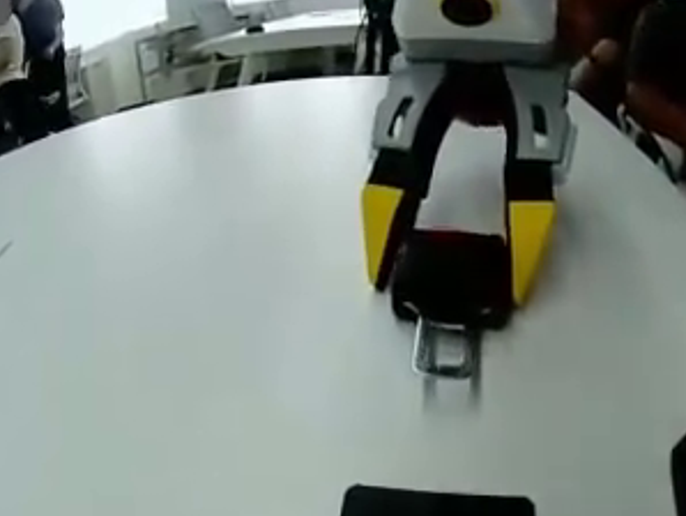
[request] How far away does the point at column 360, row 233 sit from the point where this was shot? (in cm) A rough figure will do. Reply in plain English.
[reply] The point at column 360, row 233 lies at roughly 28 centimetres from the camera.
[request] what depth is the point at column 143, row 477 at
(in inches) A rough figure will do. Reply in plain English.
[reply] From the viewpoint of this photo, the point at column 143, row 477 is 6 inches away.
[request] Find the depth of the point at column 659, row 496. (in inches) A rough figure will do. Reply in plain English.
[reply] The range from the camera to the point at column 659, row 496 is 5 inches.
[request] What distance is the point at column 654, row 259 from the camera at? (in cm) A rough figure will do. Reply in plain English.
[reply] The camera sees the point at column 654, row 259 at a depth of 25 centimetres.
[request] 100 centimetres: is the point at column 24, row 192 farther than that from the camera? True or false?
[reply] false
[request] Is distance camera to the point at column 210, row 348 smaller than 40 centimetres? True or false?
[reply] true
